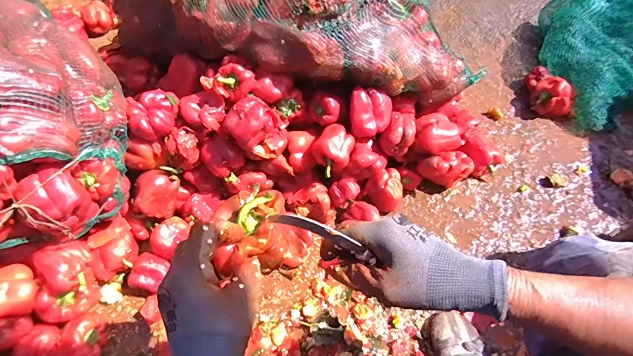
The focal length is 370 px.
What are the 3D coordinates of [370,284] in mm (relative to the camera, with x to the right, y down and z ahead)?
(46, 90, 310)

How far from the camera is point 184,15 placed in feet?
2.357

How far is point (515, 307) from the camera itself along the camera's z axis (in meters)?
0.281

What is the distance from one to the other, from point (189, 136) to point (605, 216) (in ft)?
2.989

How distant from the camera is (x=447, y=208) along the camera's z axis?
32.79 inches

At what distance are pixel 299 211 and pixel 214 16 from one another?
423 millimetres

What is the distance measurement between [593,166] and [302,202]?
0.695 metres

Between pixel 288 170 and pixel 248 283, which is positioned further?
pixel 288 170

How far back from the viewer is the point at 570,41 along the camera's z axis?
3.074 ft

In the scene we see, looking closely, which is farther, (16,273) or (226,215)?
(16,273)

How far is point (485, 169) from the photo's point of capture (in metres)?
0.844

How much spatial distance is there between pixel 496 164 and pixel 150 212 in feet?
2.511

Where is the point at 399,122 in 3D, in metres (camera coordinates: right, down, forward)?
(0.174, -0.115, 0.766)

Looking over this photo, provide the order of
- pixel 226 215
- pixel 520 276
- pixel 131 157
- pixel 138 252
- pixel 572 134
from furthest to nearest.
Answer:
pixel 572 134, pixel 138 252, pixel 131 157, pixel 226 215, pixel 520 276

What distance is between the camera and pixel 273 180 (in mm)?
827

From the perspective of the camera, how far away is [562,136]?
919 mm

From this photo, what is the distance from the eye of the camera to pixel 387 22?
0.707m

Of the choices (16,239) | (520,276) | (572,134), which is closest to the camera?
(520,276)

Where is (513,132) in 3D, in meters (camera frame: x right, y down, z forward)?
(0.503, -0.116, 0.933)

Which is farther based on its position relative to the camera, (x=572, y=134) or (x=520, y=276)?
(x=572, y=134)

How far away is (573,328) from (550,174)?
2.321 feet

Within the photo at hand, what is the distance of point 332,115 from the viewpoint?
76.3 cm

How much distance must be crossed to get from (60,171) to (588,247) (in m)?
0.728
